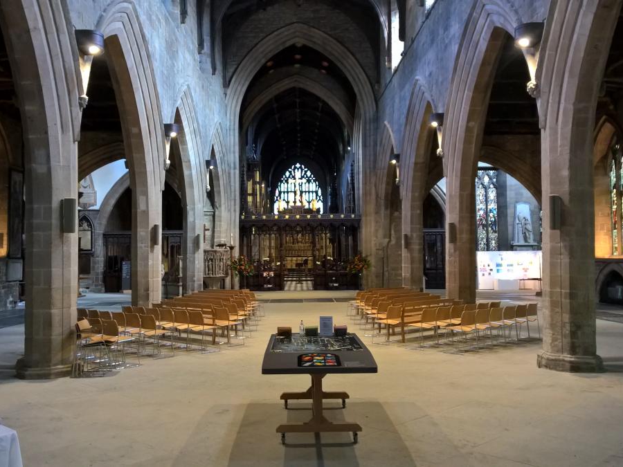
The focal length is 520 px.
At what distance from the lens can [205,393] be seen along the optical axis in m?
5.92

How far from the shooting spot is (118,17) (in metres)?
10.1

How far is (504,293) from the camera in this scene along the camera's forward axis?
21.3m

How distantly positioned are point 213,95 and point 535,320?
1479 centimetres

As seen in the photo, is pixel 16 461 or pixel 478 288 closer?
pixel 16 461

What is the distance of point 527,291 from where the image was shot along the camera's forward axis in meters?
22.6

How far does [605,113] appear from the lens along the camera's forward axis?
16076mm

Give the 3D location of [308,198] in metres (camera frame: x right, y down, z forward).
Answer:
(-0.30, -3.33, 49.97)

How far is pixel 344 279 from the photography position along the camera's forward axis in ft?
80.3

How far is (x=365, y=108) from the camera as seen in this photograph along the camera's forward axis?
23.6 meters

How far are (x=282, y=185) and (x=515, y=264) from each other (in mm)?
31918

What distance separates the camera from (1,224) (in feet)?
55.3

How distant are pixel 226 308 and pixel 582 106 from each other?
6712 mm

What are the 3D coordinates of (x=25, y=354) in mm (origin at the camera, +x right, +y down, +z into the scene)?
(-3793, 1609, 6923)

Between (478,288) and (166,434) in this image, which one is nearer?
(166,434)

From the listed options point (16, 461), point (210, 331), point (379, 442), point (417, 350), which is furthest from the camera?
point (210, 331)

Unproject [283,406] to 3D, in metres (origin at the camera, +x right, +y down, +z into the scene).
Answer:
(-0.29, 1.79, 5.38)

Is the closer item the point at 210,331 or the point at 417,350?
the point at 417,350

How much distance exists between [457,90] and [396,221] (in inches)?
424

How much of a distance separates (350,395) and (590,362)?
11.4 ft

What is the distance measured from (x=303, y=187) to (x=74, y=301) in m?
44.3

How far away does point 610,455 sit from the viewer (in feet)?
13.1

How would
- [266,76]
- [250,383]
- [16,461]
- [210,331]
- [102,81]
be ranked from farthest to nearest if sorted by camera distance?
1. [266,76]
2. [102,81]
3. [210,331]
4. [250,383]
5. [16,461]
